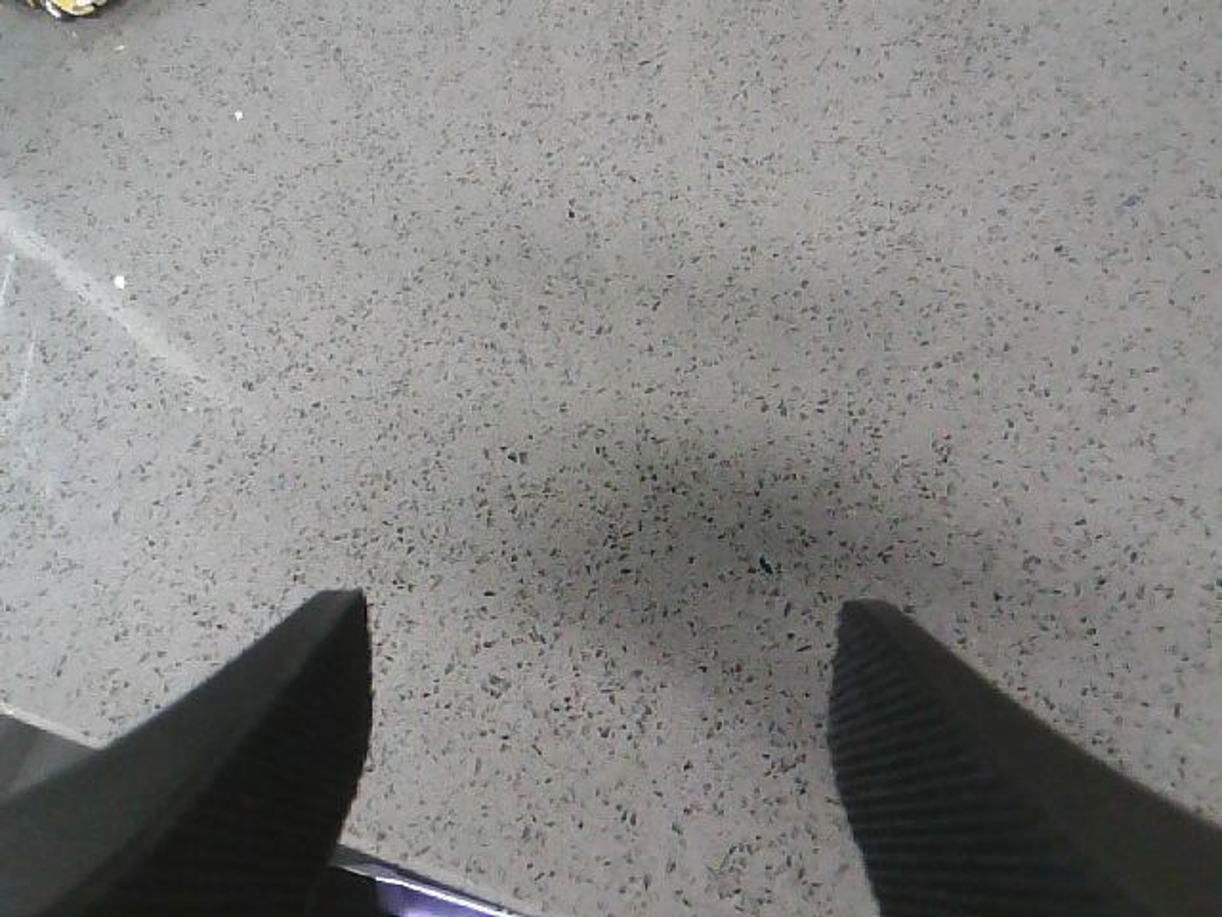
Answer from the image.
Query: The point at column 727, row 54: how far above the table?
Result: 0 mm.
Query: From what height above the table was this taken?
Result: 265 mm.
